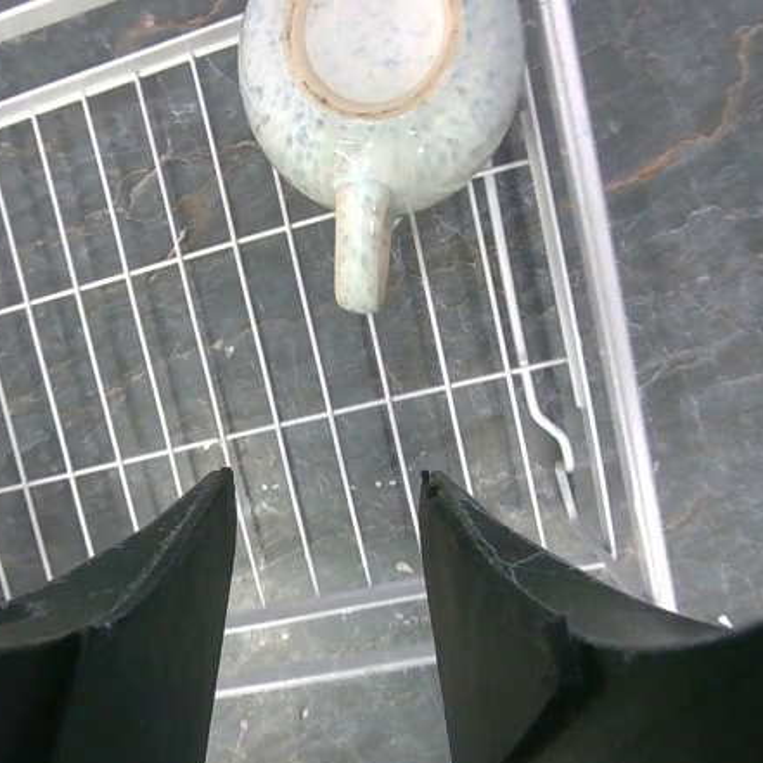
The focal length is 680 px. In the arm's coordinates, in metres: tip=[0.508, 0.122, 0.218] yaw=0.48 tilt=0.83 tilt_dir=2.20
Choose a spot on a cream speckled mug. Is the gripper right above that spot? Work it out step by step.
Cream speckled mug: pixel (378, 76)
Where the gripper would land: (388, 424)
Error right in the picture ~ 0.005 m
Error up in the picture ~ 0.114 m
Picture right, in the arm's axes = (cos(yaw), sin(yaw)) = (cos(0.48), sin(0.48)) = (0.887, 0.462)
Picture up, in the arm's axes = (-sin(yaw), cos(yaw)) = (-0.462, 0.887)
Move = error right * picture right + error up * picture up = 0.005 * (0.887, 0.462) + 0.114 * (-0.462, 0.887) = (-0.048, 0.103) m
Goal = tip + move = (0.508, 0.122) + (-0.048, 0.103) = (0.460, 0.225) m
Length of the move = sqrt((-0.048)**2 + 0.103**2) = 0.114 m
Lined up (within 0.02 m)? 0.114 >= 0.02, so no
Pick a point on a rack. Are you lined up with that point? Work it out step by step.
Rack: pixel (42, 345)
Where the gripper would land: (388, 424)
Error right in the picture ~ -0.191 m
Error up in the picture ~ 0.041 m
Picture right, in the arm's axes = (cos(yaw), sin(yaw)) = (cos(0.48), sin(0.48)) = (0.887, 0.462)
Picture up, in the arm's axes = (-sin(yaw), cos(yaw)) = (-0.462, 0.887)
Move = error right * picture right + error up * picture up = -0.191 * (0.887, 0.462) + 0.041 * (-0.462, 0.887) = (-0.188, -0.052) m
Goal = tip + move = (0.508, 0.122) + (-0.188, -0.052) = (0.320, 0.070) m
Length of the move = sqrt((-0.188)**2 + (-0.052)**2) = 0.195 m
Lined up (within 0.02 m)? 0.195 >= 0.02, so no
